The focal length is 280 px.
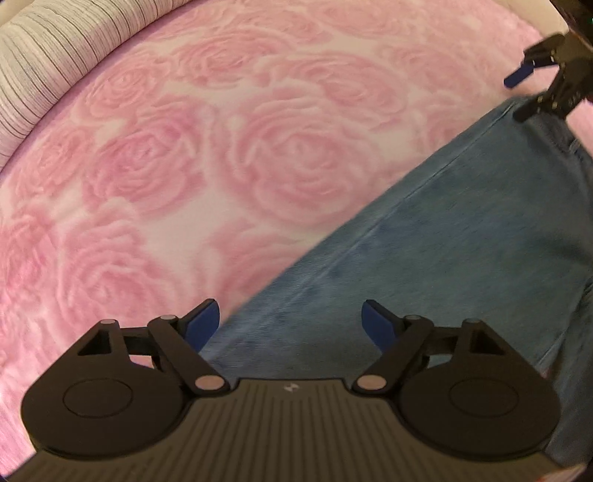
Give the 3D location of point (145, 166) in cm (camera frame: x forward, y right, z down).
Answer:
(21.7, -13.0, -6.2)

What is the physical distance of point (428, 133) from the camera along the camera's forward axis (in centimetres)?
23.2

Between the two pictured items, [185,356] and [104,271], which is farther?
[104,271]

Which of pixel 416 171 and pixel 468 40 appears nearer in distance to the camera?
pixel 416 171

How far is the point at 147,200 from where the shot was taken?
0.208 meters

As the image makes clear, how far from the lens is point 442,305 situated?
0.575 feet

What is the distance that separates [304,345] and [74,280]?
20.1 centimetres

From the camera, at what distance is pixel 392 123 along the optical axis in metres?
0.234

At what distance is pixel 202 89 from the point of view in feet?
0.797

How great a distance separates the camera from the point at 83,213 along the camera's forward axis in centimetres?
20.3

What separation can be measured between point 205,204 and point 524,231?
277 mm

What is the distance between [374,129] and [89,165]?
28.0 centimetres

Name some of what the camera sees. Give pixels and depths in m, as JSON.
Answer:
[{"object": "pink rose-embossed plush blanket", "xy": [185, 167], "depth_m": 0.217}]

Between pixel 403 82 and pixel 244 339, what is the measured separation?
0.293 metres

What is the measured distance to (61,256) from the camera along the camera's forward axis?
7.48 inches

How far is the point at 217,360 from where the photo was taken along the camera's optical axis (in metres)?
0.171

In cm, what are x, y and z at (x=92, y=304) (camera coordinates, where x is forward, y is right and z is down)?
(18.0, -16.5, 5.7)
